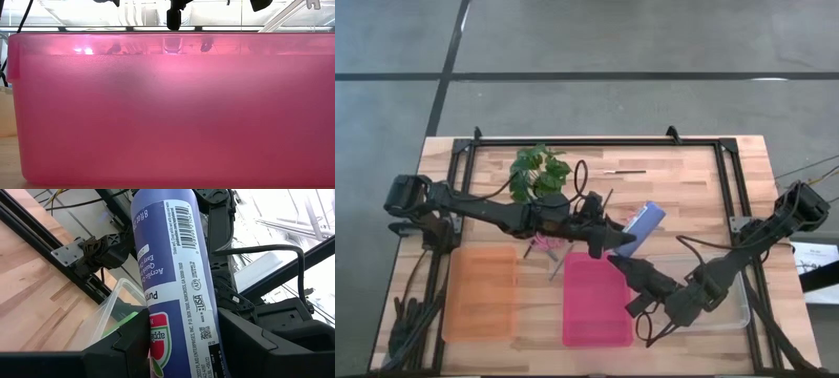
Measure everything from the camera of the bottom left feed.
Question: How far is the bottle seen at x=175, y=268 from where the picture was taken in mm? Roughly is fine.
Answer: 88 mm

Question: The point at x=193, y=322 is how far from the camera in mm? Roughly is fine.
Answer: 83 mm

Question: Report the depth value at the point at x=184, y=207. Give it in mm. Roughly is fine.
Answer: 97 mm

